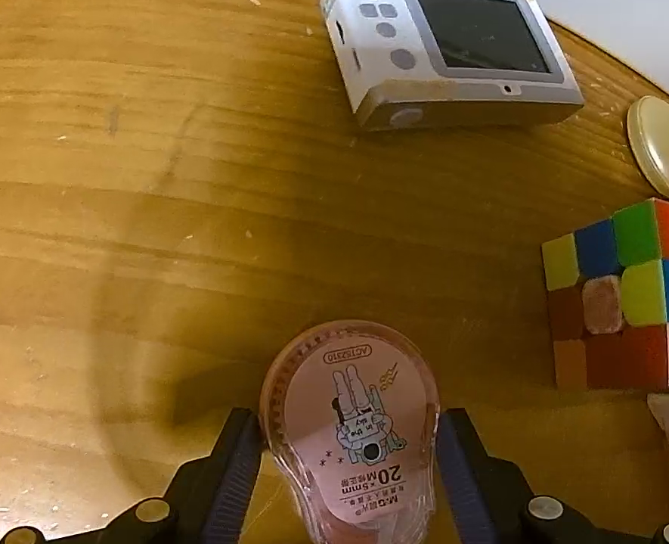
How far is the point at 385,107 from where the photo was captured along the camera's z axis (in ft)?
0.41

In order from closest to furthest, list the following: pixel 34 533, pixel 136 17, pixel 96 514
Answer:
pixel 34 533 < pixel 96 514 < pixel 136 17

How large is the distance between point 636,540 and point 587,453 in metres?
0.10

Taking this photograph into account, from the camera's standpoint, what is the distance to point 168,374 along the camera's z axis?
0.390ft

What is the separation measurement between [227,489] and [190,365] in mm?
45

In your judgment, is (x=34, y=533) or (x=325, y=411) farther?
(x=325, y=411)

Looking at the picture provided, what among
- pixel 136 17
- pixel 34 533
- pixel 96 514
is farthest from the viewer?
pixel 136 17

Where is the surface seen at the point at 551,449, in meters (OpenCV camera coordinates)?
(0.077, 0.062, 0.143)

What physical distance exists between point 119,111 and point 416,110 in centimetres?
9.1

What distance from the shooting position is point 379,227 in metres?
0.14

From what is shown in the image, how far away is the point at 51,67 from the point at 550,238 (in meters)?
0.19

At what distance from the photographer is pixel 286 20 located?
14.8 cm

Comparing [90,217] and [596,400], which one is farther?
[596,400]

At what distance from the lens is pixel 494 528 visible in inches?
2.62

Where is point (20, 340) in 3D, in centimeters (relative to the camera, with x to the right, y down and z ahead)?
(-9.0, 1.8, 10.9)

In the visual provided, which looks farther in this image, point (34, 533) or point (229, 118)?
point (229, 118)

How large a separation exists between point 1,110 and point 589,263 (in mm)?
198

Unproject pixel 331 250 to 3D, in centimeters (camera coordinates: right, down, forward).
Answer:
(-0.1, -0.6, 13.7)

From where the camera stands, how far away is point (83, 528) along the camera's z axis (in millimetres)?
103

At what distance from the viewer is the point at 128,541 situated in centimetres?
6.2

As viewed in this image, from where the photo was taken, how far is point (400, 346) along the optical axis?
0.375ft

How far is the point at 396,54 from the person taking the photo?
0.415 ft

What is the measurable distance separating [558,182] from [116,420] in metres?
0.17
